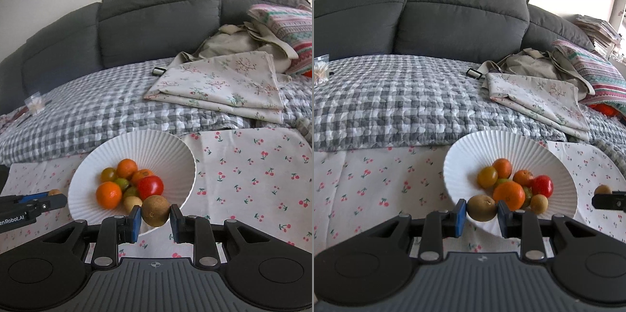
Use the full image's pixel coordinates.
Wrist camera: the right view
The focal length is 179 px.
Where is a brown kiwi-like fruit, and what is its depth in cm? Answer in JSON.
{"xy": [481, 207], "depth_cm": 13.8}
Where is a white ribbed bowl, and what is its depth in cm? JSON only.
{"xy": [474, 146], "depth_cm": 29.9}
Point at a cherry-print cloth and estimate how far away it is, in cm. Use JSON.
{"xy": [352, 182], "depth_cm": 22.2}
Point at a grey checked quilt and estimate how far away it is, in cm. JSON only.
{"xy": [388, 101], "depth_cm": 29.1}
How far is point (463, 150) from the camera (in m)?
0.281
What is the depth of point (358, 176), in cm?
23.3
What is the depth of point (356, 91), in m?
0.278
